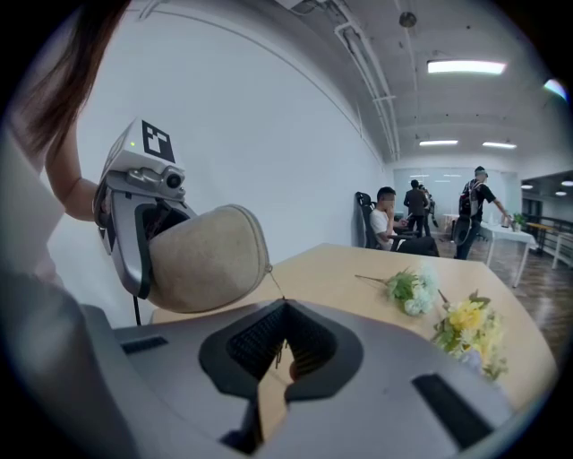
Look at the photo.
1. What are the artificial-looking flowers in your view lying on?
They are lying on a light wood-coloured tabletop.
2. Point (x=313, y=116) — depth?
It's about 858 mm away.
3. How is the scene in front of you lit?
It is brightly lit by white ceiling lights.
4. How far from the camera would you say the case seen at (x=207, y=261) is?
It's roughly 77 mm from the lens.
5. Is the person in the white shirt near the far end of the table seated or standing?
Seated
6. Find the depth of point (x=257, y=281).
Point (x=257, y=281) sits about 93 mm away.
